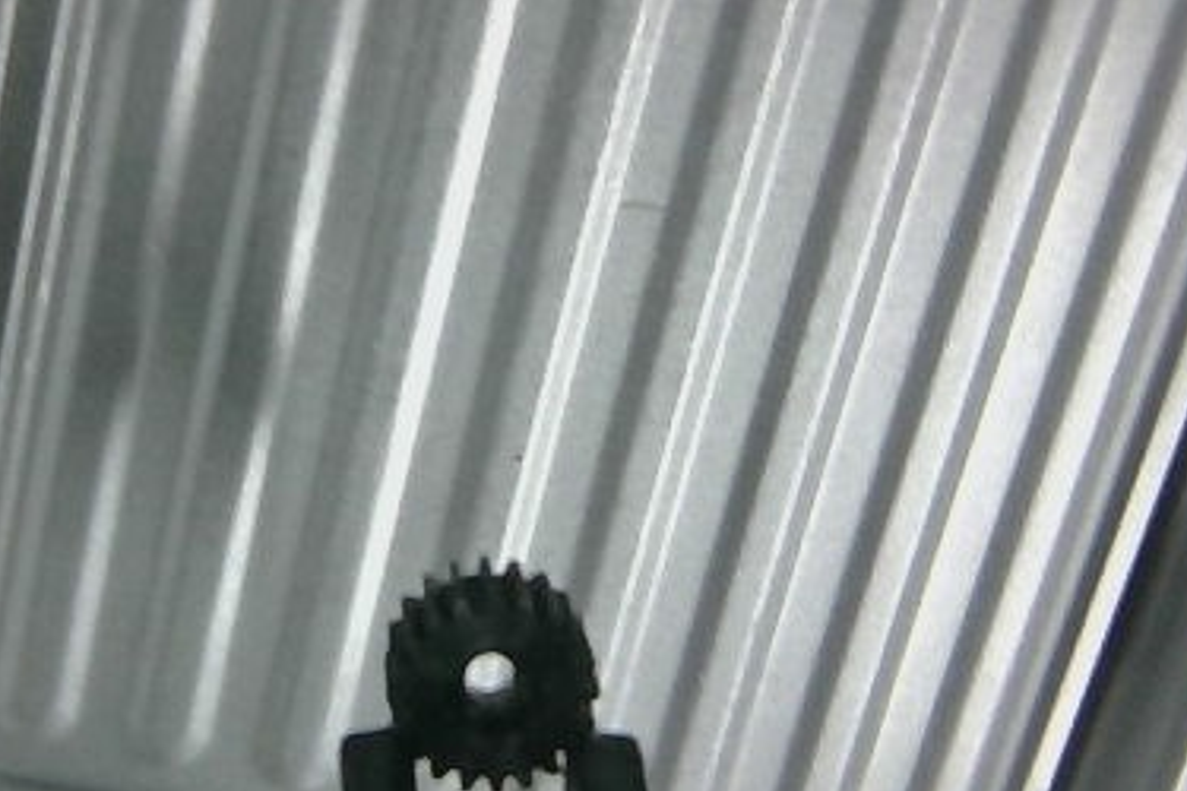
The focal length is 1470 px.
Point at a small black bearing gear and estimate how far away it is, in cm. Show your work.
Position in the image: (489, 653)
Endpoints: (391, 695), (589, 655)
Size in the image = √((589 - 391)² + (695 - 655)²) = 202 px
True size ≈ 2.1 cm
Distance from the camera = focal length × true size / size in the image = 1470 × 2.1 / 202 = 15.3 cm
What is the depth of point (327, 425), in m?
0.213
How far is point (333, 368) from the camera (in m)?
0.211
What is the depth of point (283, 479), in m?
0.215
